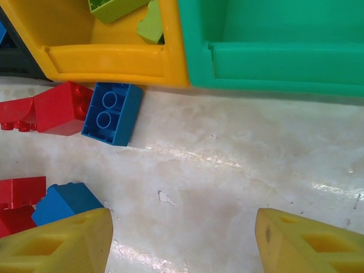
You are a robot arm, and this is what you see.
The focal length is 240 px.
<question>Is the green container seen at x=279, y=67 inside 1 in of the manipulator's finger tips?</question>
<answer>No</answer>
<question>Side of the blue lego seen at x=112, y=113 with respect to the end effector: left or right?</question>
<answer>Left</answer>
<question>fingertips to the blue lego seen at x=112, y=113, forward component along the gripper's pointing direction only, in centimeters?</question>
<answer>Around 10.4 cm</answer>
